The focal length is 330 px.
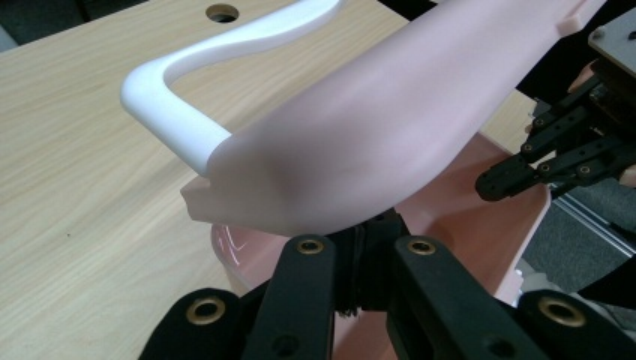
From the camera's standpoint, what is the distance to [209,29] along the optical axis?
474mm

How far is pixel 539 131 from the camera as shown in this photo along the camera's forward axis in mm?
244

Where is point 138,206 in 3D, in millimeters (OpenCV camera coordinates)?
(-178, 26, 321)

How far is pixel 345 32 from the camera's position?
523 mm

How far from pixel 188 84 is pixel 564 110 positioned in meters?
0.393

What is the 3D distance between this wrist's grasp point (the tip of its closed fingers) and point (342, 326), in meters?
0.218

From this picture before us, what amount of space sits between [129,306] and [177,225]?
3.13 inches

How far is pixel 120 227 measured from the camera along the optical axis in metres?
0.308

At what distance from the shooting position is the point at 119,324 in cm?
26.8

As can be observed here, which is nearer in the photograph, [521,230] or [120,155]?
[521,230]

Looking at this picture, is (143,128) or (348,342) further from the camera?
(143,128)

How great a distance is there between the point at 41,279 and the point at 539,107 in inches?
25.78

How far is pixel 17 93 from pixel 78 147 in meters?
0.109

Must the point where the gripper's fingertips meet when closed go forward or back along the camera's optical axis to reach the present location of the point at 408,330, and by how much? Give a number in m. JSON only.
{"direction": "back", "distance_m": 0.042}

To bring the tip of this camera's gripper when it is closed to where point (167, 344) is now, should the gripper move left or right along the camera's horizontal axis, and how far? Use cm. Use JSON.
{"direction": "left", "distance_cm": 3.4}

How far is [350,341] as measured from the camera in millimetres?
288

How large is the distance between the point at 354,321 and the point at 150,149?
0.913 feet

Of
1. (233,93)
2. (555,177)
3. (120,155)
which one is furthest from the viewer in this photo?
(233,93)

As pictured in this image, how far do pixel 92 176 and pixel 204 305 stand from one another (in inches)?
13.44

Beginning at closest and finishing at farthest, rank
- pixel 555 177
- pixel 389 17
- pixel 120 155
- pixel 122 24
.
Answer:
pixel 555 177 < pixel 120 155 < pixel 122 24 < pixel 389 17

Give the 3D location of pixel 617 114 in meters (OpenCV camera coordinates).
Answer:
(0.197, -0.043, 0.213)

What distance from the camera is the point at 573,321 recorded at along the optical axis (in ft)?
0.180

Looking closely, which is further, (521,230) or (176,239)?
(176,239)

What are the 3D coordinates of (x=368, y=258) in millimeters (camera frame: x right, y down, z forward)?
(13, 20, 83)

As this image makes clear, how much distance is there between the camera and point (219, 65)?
17.33 inches

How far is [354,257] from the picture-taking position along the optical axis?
8.4cm

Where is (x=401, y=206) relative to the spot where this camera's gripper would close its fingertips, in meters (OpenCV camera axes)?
(0.084, 0.022, 0.253)
